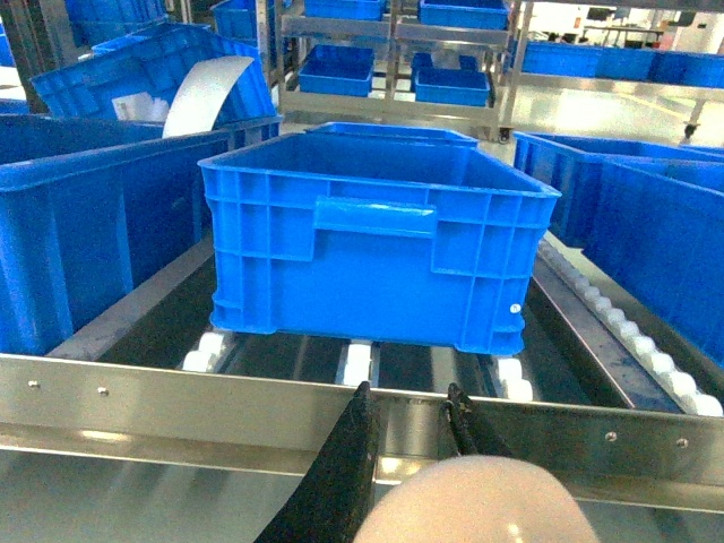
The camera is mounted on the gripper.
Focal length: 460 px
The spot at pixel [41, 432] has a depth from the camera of 0.38 m.
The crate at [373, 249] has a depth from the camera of 0.40 m.
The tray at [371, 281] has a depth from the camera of 0.41 m.
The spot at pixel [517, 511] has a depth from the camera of 0.07 m.
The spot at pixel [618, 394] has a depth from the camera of 0.37 m.
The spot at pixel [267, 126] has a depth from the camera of 0.94 m.
